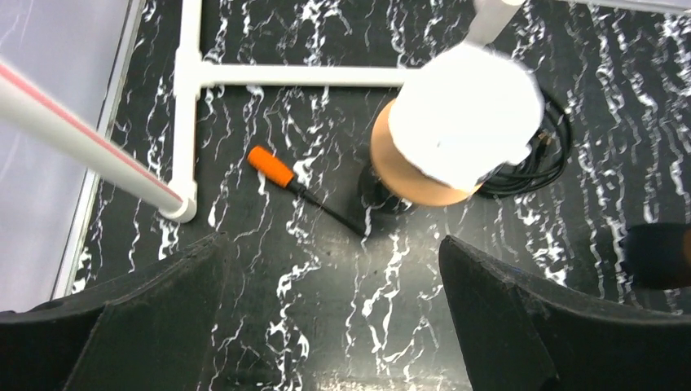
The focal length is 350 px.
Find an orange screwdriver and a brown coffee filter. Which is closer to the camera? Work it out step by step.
Orange screwdriver: pixel (265, 162), depth: about 44.6 cm
Brown coffee filter: pixel (409, 183), depth: about 32.8 cm
Compare the depths: 32.8 < 44.6
Closer to the camera: brown coffee filter
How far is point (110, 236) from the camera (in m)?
0.431
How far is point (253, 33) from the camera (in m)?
0.518
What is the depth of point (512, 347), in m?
0.088
